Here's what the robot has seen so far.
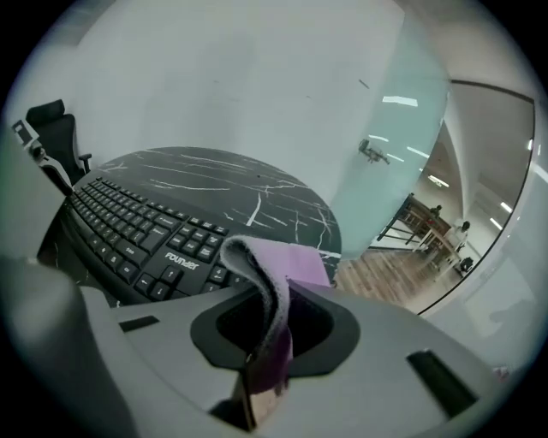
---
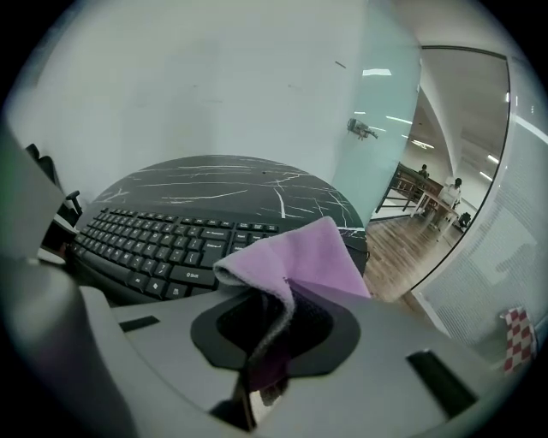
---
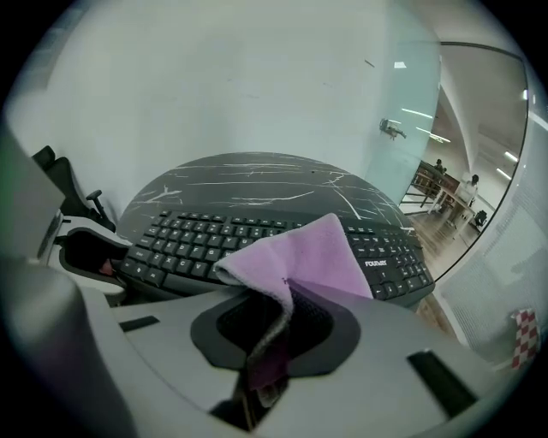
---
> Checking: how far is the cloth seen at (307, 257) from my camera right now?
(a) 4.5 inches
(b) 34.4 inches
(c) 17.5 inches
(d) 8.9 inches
a
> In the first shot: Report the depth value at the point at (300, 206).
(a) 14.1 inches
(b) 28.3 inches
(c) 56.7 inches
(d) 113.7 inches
a
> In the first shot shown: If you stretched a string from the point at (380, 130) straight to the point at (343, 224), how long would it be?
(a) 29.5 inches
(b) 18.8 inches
a
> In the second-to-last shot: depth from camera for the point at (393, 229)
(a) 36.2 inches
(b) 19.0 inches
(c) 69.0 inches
c
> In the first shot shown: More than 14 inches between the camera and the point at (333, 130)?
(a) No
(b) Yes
b
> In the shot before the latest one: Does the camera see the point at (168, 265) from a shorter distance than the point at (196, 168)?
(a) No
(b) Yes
b
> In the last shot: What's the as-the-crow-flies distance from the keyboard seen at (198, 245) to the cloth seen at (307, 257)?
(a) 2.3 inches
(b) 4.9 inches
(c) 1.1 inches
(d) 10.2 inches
b
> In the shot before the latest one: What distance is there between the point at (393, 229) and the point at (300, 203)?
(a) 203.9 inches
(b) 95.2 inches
b
